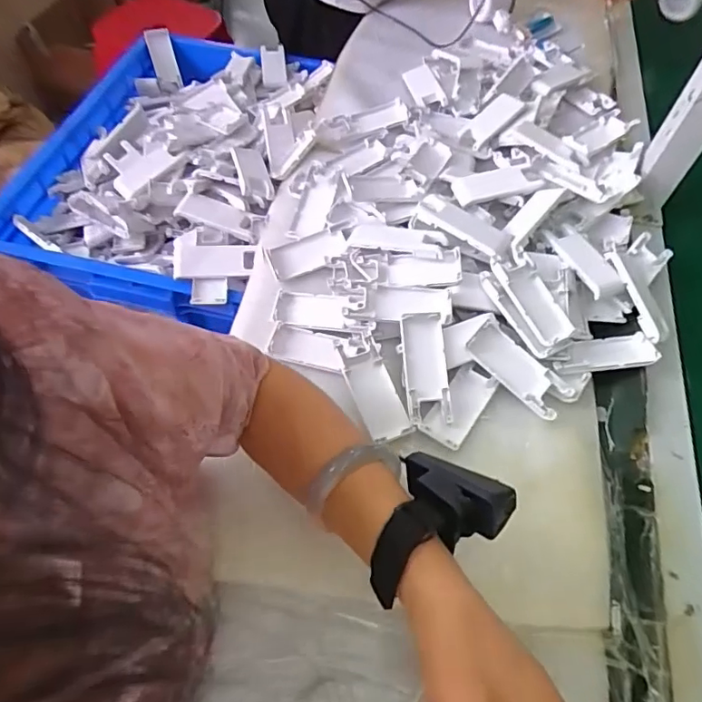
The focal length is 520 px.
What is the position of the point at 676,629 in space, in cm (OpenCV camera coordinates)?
(24.9, 21.4, 39.9)

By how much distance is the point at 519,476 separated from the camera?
17.00 inches

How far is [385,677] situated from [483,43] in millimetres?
865

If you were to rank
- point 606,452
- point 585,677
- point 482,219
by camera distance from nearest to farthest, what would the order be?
point 585,677 → point 606,452 → point 482,219

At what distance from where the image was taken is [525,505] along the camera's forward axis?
0.42 meters

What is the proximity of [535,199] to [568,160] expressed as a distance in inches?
3.61

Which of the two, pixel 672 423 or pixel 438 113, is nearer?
pixel 672 423

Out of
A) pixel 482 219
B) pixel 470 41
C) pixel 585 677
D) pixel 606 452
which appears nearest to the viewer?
pixel 585 677

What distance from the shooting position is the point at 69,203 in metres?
0.67

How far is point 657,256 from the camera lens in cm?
56.5

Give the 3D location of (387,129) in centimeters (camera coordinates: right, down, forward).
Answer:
(4.7, -28.4, 66.6)

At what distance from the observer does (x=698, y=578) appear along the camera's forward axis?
419mm

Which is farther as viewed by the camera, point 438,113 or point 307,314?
point 438,113

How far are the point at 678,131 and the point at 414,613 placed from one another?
0.58 metres

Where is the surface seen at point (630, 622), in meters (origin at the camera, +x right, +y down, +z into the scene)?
(0.214, 0.208, 0.398)

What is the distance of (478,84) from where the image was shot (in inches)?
28.01

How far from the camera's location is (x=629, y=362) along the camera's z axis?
0.50m

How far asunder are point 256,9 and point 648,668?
2654mm

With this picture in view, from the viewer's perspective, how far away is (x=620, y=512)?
17.46 inches

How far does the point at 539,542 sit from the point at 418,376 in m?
0.17

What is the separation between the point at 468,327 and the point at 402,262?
0.327ft

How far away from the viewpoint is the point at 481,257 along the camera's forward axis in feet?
1.80

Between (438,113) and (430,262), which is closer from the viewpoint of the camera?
(430,262)
